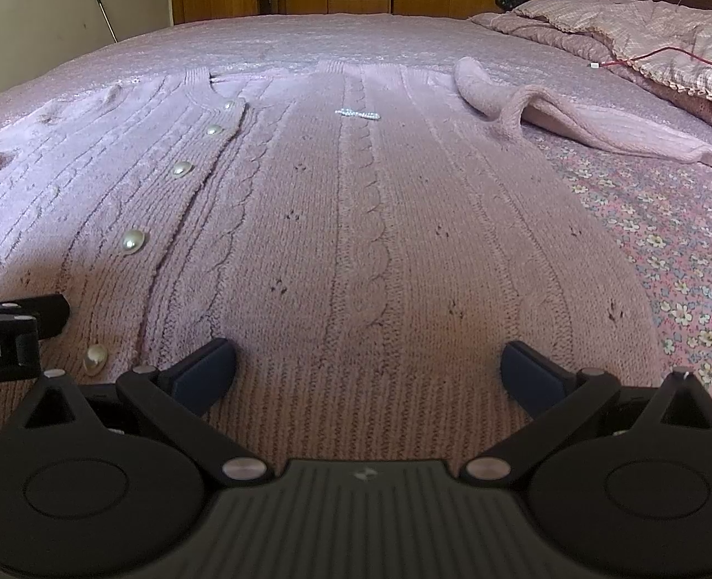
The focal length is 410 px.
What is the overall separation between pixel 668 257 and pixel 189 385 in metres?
0.195

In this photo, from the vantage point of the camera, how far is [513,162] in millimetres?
225

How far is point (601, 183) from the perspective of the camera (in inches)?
8.01

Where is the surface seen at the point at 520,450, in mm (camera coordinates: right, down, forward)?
(27, 28, 62)

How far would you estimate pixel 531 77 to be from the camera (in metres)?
0.410

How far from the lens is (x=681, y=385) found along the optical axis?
0.225 ft

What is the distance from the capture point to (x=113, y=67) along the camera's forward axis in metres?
0.505

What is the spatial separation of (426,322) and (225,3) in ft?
11.795

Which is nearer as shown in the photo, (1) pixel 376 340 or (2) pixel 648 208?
(1) pixel 376 340

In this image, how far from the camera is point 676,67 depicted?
0.427 m

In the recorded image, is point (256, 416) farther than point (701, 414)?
Yes

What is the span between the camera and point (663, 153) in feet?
0.826

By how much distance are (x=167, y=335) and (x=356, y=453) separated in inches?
3.15

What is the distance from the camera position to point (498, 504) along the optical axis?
0.163 feet

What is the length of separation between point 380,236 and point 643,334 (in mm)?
117

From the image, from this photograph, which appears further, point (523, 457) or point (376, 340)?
point (376, 340)

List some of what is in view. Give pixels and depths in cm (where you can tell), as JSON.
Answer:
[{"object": "floral sheet", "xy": [701, 290], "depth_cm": 13.1}, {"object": "rumpled checked quilt", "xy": [701, 47]}]

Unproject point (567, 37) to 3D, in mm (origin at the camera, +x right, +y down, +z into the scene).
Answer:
(506, -592, 755)
